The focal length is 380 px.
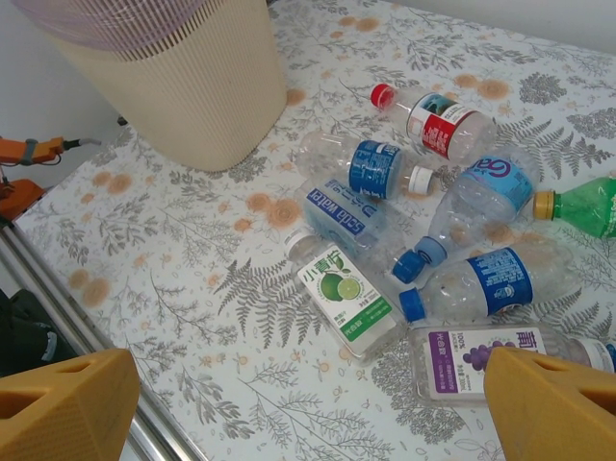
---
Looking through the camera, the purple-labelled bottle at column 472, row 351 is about 326mm away.
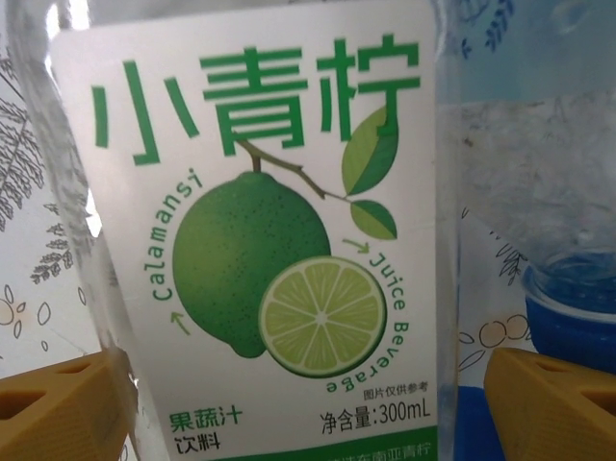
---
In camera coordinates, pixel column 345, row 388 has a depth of 69mm.
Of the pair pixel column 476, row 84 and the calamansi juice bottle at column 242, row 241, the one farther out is pixel column 476, row 84.
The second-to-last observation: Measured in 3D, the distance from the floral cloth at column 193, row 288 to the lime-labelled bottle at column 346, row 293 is 201mm.
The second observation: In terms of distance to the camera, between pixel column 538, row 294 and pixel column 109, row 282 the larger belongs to pixel column 538, row 294.
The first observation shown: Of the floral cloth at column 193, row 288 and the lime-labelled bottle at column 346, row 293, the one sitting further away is the floral cloth.
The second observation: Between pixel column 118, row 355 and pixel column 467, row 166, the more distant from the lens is pixel column 467, row 166.
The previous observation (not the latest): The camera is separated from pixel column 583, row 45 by 568mm.
